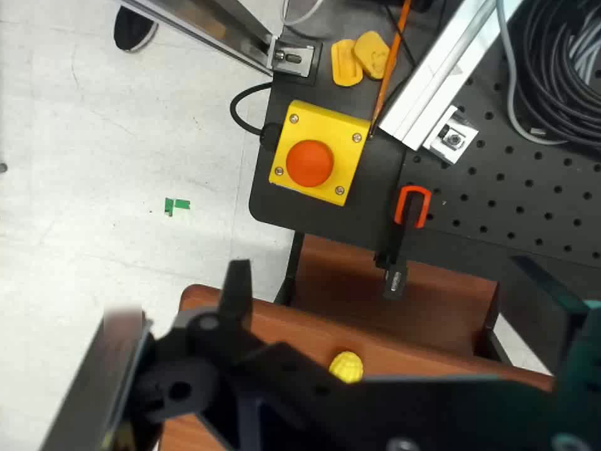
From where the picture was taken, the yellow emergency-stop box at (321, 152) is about 17.2 in away.
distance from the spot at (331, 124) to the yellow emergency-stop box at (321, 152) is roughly 1.1 in
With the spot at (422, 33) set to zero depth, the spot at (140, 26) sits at 28.0 in.
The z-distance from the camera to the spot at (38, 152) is 51.3 in.
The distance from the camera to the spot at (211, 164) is 47.9 in.
